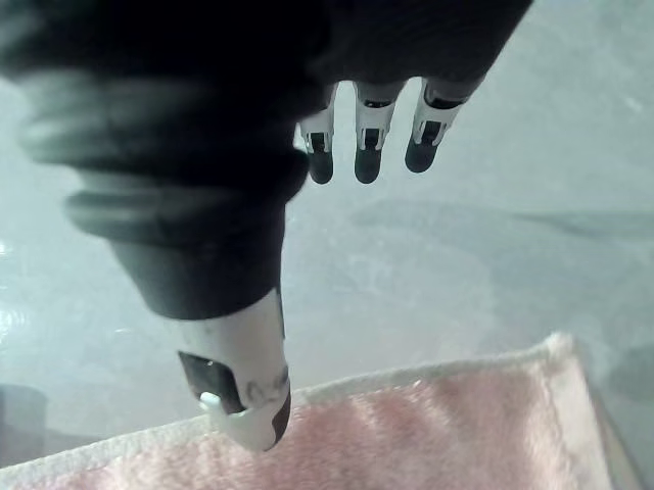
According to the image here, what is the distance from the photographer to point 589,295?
221mm

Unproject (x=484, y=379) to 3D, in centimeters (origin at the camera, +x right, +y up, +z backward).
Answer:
(10.8, -8.0, -20.0)

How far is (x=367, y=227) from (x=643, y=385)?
21.8 centimetres

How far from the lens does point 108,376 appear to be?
188mm

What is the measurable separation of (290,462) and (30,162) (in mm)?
280

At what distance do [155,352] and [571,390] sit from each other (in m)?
0.271

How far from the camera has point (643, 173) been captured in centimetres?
25.5

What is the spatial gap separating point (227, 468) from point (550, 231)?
0.274m

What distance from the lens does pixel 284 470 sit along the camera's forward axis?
0.174m

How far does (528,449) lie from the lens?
190 mm

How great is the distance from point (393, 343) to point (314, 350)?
2.08 inches

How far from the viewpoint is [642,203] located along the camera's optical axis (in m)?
0.247

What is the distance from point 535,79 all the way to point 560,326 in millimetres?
221

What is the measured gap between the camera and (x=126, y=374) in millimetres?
189

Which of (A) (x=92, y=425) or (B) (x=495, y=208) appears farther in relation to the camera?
(B) (x=495, y=208)

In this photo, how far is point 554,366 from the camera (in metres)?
0.205

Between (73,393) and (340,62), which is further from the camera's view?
(73,393)

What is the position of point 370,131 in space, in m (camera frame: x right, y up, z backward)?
(0.024, 0.059, -0.145)

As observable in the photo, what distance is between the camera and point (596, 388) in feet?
0.666

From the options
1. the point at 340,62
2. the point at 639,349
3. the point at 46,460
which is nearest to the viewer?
the point at 340,62

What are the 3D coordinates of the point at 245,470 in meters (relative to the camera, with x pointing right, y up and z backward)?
(-0.042, -0.121, -0.174)

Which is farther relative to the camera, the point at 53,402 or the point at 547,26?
the point at 547,26

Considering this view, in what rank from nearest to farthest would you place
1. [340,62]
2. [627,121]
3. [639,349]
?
[340,62] < [639,349] < [627,121]
